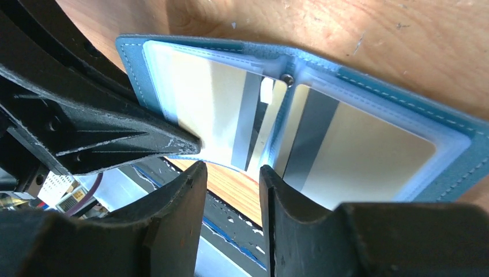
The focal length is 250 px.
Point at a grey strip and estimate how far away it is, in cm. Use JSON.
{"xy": [321, 105], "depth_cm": 10.2}
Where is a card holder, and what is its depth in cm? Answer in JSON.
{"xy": [358, 141], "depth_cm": 10.4}
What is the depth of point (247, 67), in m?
0.10
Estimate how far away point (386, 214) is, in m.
0.03
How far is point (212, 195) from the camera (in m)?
0.25
